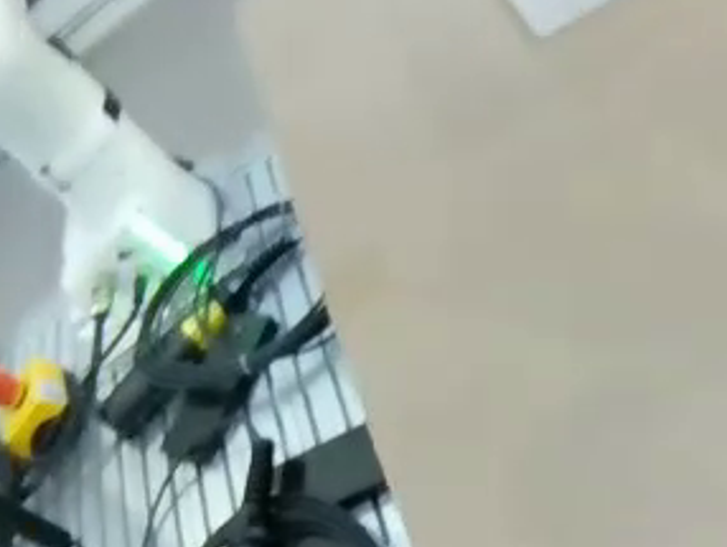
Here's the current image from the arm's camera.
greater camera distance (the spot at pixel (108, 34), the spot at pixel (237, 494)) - The spot at pixel (108, 34).
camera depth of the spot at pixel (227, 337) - 83.6 centimetres.
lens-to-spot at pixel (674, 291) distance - 43.3 centimetres.
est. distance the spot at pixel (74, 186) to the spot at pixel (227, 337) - 22.1 centimetres.
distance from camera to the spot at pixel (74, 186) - 88.3 centimetres.
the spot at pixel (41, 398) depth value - 88.4 centimetres.
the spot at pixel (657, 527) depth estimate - 36.0 centimetres.
